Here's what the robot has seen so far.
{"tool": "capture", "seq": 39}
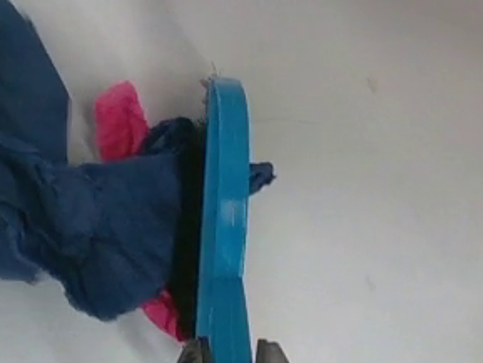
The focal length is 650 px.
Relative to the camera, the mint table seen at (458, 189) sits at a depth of 23 centimetres.
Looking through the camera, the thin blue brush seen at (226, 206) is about 16 centimetres away.
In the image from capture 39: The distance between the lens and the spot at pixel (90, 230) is 21 centimetres.
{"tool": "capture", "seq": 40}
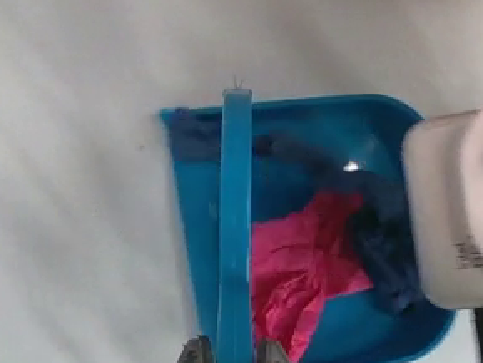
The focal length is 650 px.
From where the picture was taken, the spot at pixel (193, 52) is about 29 centimetres away.
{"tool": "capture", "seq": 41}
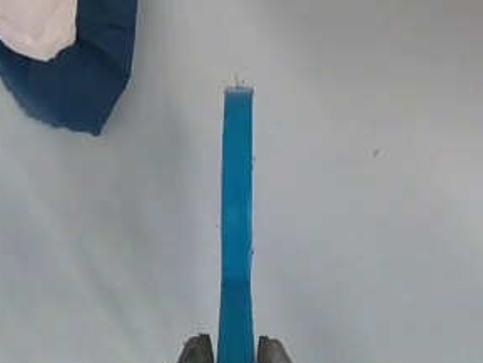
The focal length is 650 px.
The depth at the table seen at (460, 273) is 29 centimetres.
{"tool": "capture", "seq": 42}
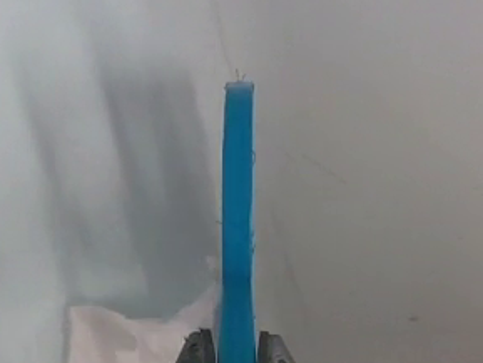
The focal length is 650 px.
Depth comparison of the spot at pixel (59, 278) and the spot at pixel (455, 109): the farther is the spot at pixel (455, 109).
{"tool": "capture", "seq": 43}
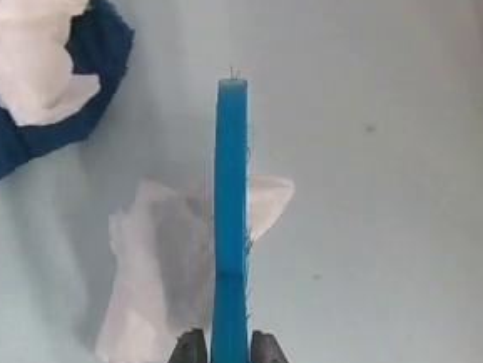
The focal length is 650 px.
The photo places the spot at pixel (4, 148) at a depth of 25 centimetres.
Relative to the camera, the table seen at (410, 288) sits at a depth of 30 centimetres.
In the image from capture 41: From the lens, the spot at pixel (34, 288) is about 31 centimetres away.
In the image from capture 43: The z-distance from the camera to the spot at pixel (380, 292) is 30 centimetres.
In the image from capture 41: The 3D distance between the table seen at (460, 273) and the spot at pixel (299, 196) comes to 8 centimetres.
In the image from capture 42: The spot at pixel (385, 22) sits 28 centimetres from the camera.
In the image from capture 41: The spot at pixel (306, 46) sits 29 centimetres from the camera.
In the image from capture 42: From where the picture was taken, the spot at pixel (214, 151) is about 25 centimetres away.
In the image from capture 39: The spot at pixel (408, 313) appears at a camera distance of 24 centimetres.
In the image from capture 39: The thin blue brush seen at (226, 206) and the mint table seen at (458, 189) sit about 11 centimetres from each other.
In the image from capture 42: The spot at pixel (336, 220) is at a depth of 27 centimetres.
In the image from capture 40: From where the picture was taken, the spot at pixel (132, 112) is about 29 centimetres away.
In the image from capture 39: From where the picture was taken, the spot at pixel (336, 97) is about 23 centimetres away.
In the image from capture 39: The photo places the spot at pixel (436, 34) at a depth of 23 centimetres.
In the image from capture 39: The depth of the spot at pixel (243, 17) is 23 centimetres.
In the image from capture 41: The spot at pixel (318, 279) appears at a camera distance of 29 centimetres.
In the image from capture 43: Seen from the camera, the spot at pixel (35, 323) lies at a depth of 26 centimetres.
